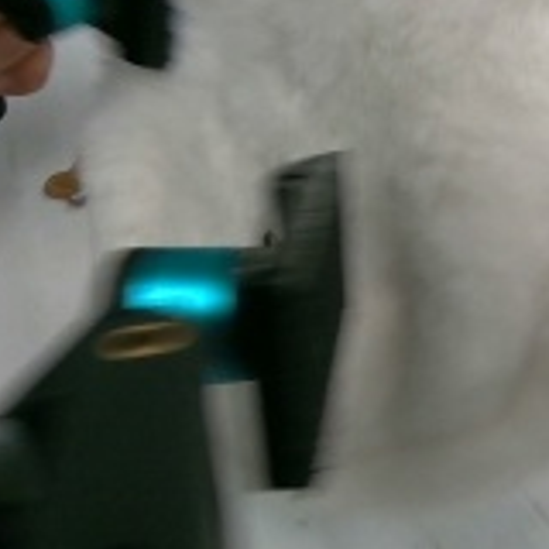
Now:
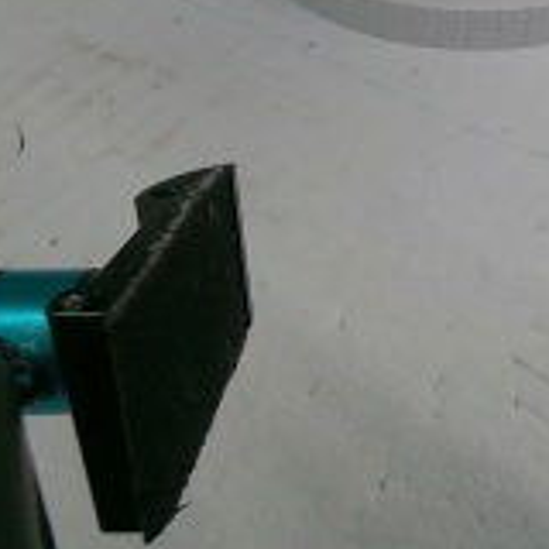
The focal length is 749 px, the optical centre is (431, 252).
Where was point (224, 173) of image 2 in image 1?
on the gripper
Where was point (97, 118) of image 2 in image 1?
out of view
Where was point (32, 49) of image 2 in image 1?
out of view
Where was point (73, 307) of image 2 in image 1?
on the gripper
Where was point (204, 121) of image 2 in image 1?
out of view
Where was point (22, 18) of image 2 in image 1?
out of view
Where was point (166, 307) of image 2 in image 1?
on the gripper
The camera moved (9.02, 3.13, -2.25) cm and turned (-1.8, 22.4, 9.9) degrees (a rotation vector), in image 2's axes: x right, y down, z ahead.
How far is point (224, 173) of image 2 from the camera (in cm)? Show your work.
Match in image 1: it moves with the camera, so can't triangulate
Depth by eye ≈ 10.8 cm
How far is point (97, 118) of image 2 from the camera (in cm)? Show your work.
Match in image 1: out of view, so can't triangulate
Depth by eye ≈ 22.6 cm
